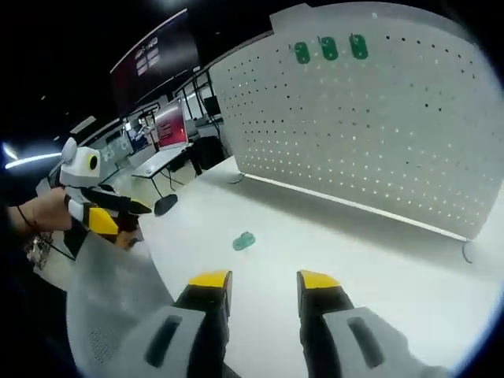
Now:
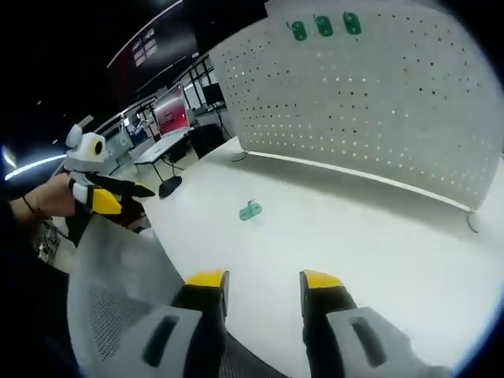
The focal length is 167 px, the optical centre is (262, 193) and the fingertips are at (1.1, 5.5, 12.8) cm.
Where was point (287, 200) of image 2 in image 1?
[281, 231]
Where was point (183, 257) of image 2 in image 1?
[175, 278]
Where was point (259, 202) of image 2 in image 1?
[253, 233]
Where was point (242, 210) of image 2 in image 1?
[236, 240]
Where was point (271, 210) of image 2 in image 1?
[265, 239]
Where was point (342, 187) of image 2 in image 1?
[337, 218]
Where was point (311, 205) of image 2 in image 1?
[305, 234]
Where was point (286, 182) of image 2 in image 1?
[281, 211]
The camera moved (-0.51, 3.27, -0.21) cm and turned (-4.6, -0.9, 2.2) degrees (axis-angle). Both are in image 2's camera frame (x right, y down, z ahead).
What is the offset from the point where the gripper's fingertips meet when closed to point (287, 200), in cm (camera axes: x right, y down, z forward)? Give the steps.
In image 1: (281, 231)
Lens distortion: too large to triangulate
Depth by eye ~ 32.9 cm
Right of the camera ~ 5.1 cm
Down from the camera ~ 1.4 cm
From the fingertips = (right, down, depth) - fingertips = (5.1, 1.4, 32.9) - (1.1, 5.5, 12.8) = (4.0, -4.1, 20.1) cm
Between the fingers? no
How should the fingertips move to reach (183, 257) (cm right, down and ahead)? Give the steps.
In image 1: (175, 278)
Lens distortion: too large to triangulate
Depth by eye ~ 27.8 cm
Right of the camera ~ -15.2 cm
Down from the camera ~ 12.2 cm
From the fingertips = (right, down, depth) - fingertips = (-15.2, 12.2, 27.8) - (1.1, 5.5, 12.8) = (-16.3, 6.7, 15.0) cm
Between the fingers? no
